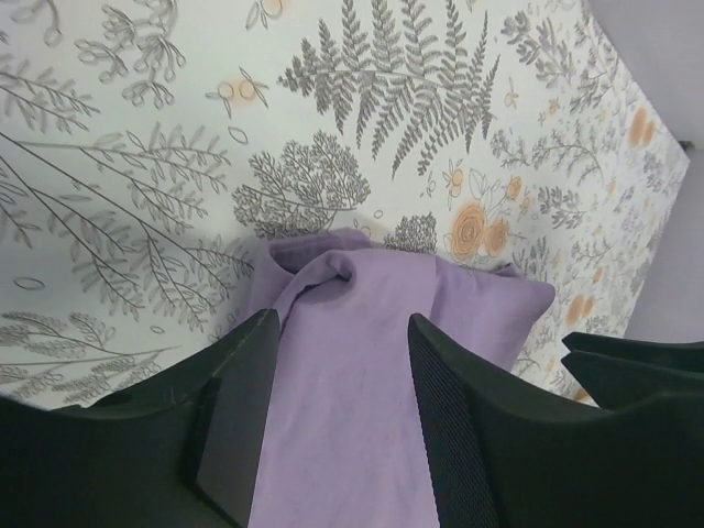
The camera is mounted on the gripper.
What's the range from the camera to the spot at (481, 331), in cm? 30.2 centimetres
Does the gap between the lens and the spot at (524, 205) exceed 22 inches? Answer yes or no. no
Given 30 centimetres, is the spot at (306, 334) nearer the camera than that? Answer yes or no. yes
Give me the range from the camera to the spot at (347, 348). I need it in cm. 21.3 centimetres
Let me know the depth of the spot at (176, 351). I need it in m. 0.180 metres
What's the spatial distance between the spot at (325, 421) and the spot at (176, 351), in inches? 3.4 inches
